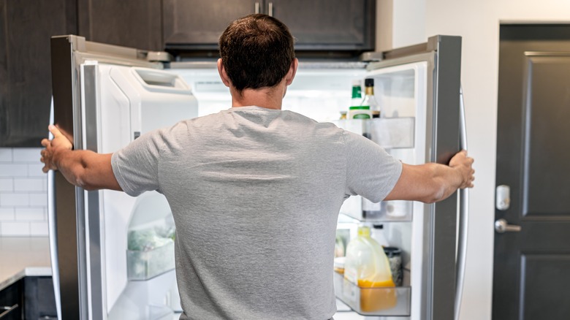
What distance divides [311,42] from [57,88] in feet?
3.53

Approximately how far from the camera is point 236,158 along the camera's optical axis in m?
1.09

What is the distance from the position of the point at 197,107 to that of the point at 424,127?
31.4 inches

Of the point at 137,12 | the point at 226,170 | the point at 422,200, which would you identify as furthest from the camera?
the point at 137,12

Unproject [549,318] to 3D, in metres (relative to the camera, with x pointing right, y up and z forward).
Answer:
(1.25, -0.75, 2.63)

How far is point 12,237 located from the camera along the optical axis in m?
2.61

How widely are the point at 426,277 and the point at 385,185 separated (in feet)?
1.57

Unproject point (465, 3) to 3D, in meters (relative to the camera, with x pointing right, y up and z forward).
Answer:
(0.79, 0.69, 2.44)

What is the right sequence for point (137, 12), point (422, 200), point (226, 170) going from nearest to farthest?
point (226, 170)
point (422, 200)
point (137, 12)

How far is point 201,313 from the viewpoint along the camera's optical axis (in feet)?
3.83

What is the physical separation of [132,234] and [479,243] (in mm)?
1551

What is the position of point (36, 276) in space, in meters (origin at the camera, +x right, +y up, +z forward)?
(-0.91, -0.43, 2.04)

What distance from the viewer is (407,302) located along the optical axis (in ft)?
5.70

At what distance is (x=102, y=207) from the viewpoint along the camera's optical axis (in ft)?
5.03

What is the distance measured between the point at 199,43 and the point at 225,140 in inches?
49.0

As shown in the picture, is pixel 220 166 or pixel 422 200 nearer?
pixel 220 166

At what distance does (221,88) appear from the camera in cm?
202

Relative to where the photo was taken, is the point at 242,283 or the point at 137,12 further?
the point at 137,12

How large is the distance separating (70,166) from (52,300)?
87cm

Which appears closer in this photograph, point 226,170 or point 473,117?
point 226,170

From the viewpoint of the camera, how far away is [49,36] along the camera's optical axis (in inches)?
87.8

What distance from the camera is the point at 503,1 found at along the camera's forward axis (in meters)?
2.45

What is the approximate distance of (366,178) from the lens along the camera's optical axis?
1.18 m
